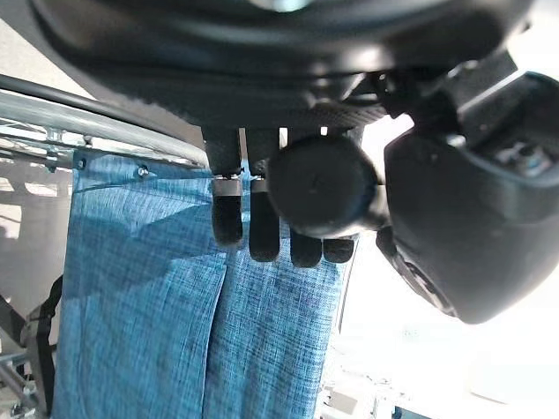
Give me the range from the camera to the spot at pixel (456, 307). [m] approx. 0.061 metres
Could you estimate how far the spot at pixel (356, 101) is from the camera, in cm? approx. 6.5 centimetres
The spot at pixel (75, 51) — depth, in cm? approx. 5.0 centimetres
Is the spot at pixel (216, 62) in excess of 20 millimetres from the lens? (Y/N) Y
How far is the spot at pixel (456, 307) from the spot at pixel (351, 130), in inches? approx. 2.2 inches
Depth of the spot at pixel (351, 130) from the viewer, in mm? approx. 83 millimetres
